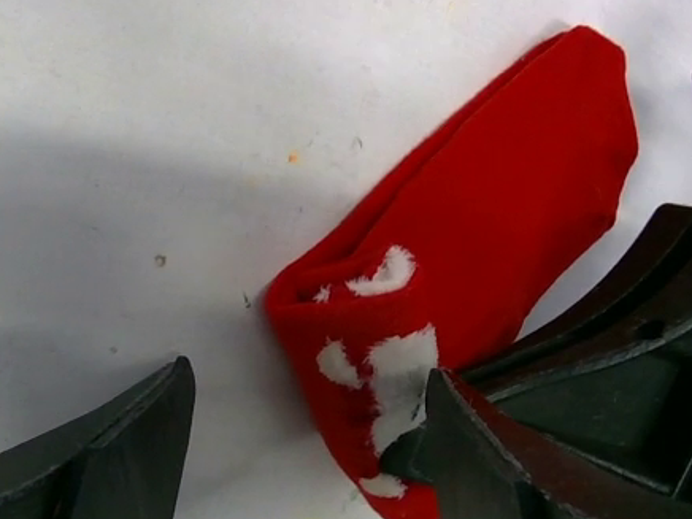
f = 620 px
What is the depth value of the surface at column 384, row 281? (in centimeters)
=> 15.5 centimetres
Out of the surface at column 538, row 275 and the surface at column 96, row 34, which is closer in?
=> the surface at column 96, row 34
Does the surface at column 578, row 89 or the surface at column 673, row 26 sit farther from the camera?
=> the surface at column 673, row 26
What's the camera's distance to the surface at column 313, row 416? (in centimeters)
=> 17.9 centimetres
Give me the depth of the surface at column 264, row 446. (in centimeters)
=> 17.0 centimetres
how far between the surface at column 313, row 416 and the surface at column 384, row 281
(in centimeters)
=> 5.0 centimetres
